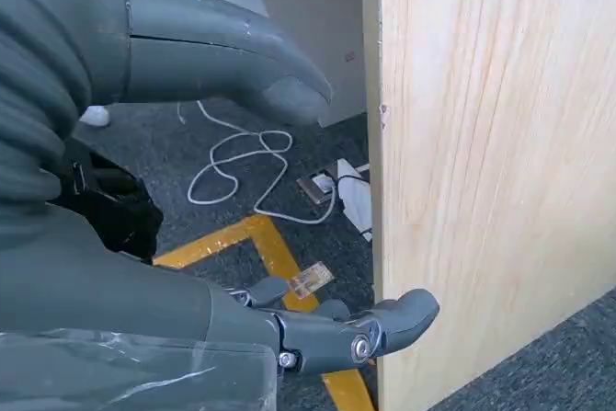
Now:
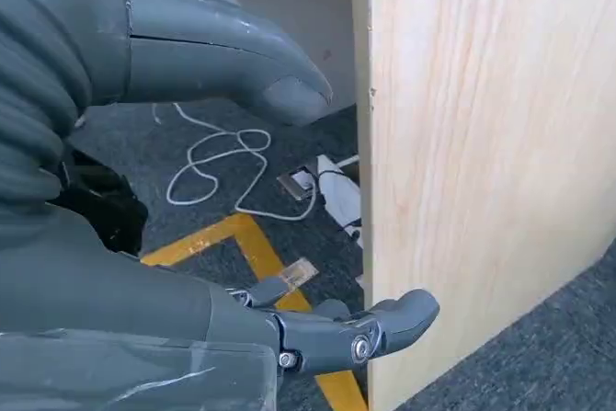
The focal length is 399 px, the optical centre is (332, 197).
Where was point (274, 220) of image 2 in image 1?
[292, 222]
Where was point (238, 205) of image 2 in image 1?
[257, 206]
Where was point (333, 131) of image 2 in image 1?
[353, 136]
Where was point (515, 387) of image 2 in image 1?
[534, 408]
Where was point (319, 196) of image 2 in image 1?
[338, 200]
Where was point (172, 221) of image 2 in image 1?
[192, 220]
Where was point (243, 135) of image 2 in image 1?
[265, 136]
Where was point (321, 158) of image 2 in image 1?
[341, 162]
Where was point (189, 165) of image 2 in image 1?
[211, 164]
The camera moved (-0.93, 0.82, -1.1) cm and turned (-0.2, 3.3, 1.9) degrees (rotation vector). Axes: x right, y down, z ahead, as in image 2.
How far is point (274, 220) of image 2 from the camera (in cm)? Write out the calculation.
Match in image 1: (292, 222)
Lens distortion: small
Without the rotation = (292, 222) rotated by (0.2, -3.3, -1.9) degrees = (269, 222)
Shift in x = 269 - 274 = -5 px, too small to triangulate
Estimated depth ≈ 105.3 cm
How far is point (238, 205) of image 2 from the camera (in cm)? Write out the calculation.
Match in image 1: (257, 206)
Lens distortion: small
Without the rotation = (257, 206) rotated by (0.2, -3.3, -1.9) degrees = (233, 208)
Shift in x = 233 - 238 = -5 px, too small to triangulate
Estimated depth ≈ 108.9 cm
